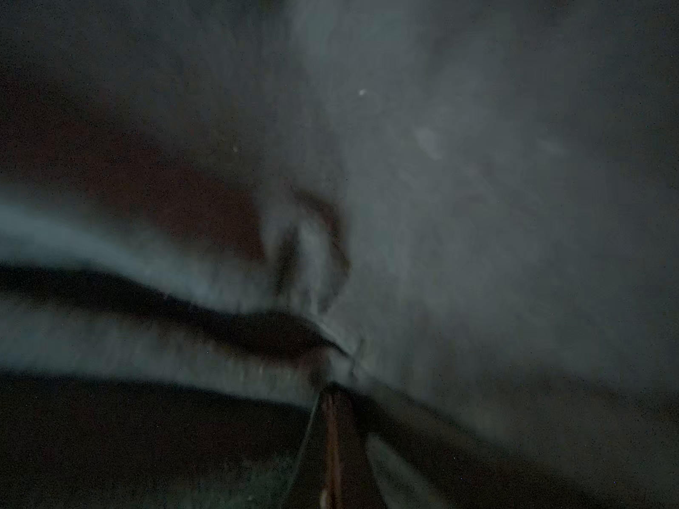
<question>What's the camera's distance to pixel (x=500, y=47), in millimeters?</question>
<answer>88</answer>
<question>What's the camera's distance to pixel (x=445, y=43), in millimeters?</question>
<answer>91</answer>
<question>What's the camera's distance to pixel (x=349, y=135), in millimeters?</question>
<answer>98</answer>
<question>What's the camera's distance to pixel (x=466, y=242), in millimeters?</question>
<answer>91</answer>
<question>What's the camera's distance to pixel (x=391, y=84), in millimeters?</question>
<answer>95</answer>
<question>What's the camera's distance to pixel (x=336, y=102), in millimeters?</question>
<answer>98</answer>
